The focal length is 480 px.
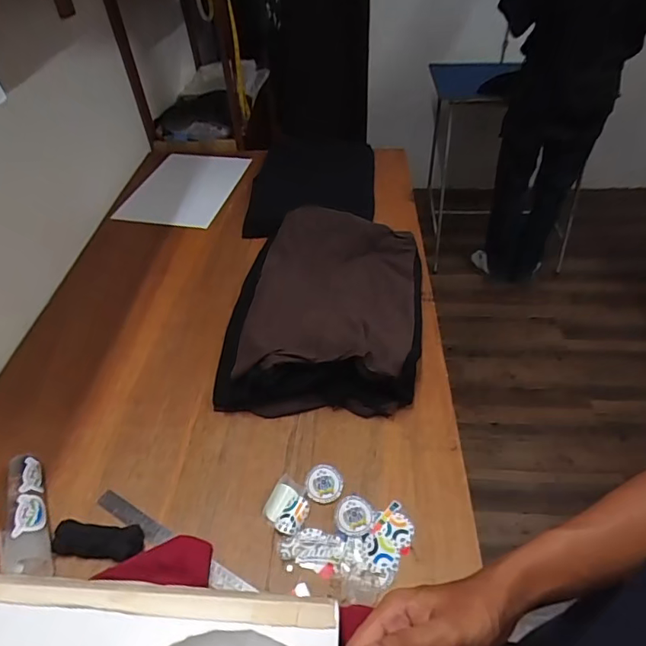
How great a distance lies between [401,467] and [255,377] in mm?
295

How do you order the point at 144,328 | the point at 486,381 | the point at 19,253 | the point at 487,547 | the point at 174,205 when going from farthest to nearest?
1. the point at 486,381
2. the point at 174,205
3. the point at 487,547
4. the point at 19,253
5. the point at 144,328

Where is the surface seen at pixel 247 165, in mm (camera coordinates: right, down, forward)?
(-242, -501, 1531)

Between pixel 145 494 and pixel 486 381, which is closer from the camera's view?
pixel 145 494

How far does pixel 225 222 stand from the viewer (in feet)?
4.22

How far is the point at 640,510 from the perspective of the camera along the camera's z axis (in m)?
0.39

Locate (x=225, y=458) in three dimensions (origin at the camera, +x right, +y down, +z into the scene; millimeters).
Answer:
(-168, 233, 823)

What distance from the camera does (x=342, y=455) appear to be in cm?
81.4

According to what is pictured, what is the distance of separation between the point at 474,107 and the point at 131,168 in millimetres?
1656

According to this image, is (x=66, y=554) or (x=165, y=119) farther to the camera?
(x=165, y=119)

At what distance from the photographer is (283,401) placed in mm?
880

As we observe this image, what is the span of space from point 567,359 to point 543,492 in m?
0.64

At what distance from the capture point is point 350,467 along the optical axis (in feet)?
2.61

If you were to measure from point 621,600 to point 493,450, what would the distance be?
1.41 metres

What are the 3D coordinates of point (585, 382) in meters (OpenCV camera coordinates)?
(1.038, 0.237, 1.899)

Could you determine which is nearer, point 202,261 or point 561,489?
point 202,261

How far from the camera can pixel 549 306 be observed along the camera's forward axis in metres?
2.24

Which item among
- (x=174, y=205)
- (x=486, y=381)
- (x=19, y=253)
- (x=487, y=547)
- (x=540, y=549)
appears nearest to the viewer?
(x=540, y=549)

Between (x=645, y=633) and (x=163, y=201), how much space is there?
60.92 inches

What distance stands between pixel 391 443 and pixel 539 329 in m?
1.56

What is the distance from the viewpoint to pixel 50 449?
0.86m

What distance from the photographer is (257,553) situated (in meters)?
0.71

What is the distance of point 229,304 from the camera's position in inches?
42.92
